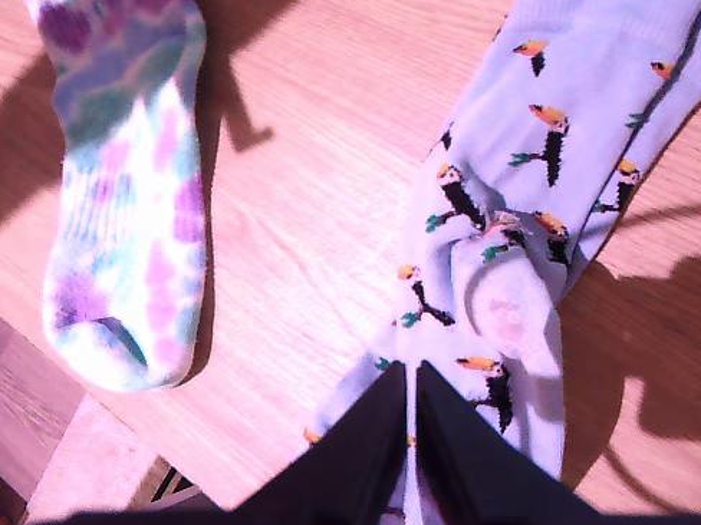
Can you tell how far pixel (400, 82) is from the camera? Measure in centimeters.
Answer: About 27.0 centimeters.
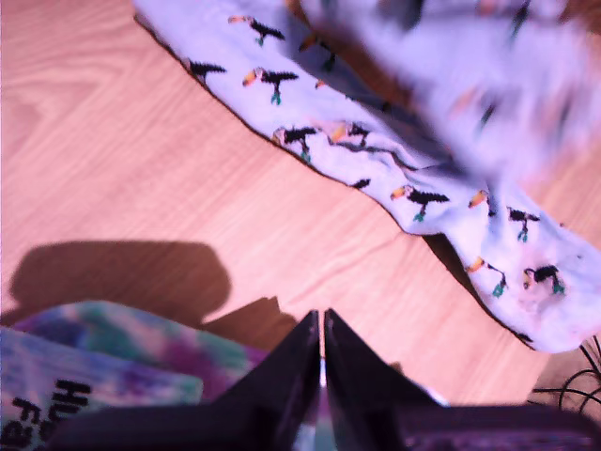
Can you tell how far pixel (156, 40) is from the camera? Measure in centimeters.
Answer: About 23.8 centimeters.
